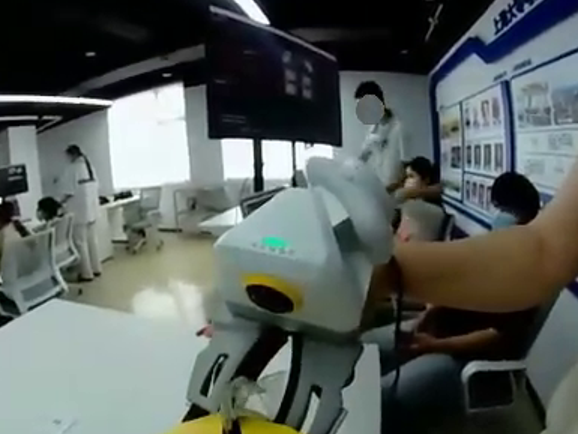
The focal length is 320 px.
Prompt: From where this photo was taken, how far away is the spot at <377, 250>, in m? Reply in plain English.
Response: Measured from the camera, the spot at <377, 250> is 0.135 m away.

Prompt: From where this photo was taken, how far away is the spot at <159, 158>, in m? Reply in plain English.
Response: Measured from the camera, the spot at <159, 158> is 5.144 m away.

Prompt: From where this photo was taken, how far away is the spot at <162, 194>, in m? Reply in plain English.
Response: Measured from the camera, the spot at <162, 194> is 4.934 m away.

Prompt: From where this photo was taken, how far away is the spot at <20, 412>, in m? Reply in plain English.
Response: Measured from the camera, the spot at <20, 412> is 0.391 m away.

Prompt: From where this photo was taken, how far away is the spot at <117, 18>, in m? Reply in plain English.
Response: Measured from the camera, the spot at <117, 18> is 2.575 m away.

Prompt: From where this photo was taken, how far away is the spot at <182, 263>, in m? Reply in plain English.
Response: Measured from the camera, the spot at <182, 263> is 3.825 m away.

